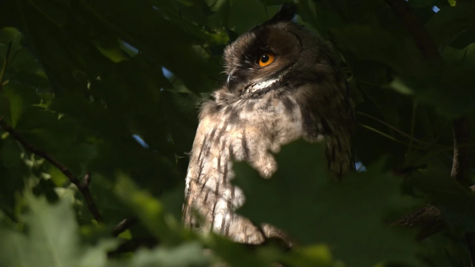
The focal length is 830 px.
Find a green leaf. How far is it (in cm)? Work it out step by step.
Pixel: (328, 203)
Edges: (234, 168), (415, 244)
Size in the image = √((415 - 234)² + (244 - 168)²) = 196 px
Real size ≈ 13.4 cm
Depth = focal length · real size / size in the image = 830 · 13.4 / 196 = 56.7 cm
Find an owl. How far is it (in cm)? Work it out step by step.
Pixel: (266, 120)
Edges: (204, 230), (316, 36)
Size in the image = √((316 - 204)² + (230 - 36)²) = 224 px
Real size ≈ 25.3 cm
Depth = focal length · real size / size in the image = 830 · 25.3 / 224 = 93.7 cm
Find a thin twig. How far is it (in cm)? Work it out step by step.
Pixel: (396, 129)
Edges: (356, 112), (443, 145)
Size in the image = √((443 - 356)² + (145 - 112)²) = 93 px
Real size ≈ 9.4 cm
Depth = focal length · real size / size in the image = 830 · 9.4 / 93 = 83.9 cm
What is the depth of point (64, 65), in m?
0.82
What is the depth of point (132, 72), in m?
0.84
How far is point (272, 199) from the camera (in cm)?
56.7
